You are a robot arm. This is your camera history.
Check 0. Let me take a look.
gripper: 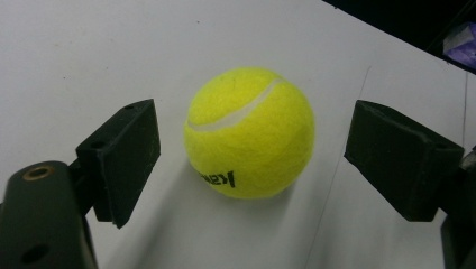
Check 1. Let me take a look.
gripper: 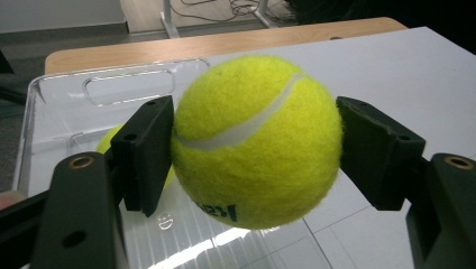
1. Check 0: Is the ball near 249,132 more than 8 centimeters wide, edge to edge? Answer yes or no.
no
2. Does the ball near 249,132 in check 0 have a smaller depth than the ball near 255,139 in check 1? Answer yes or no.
no
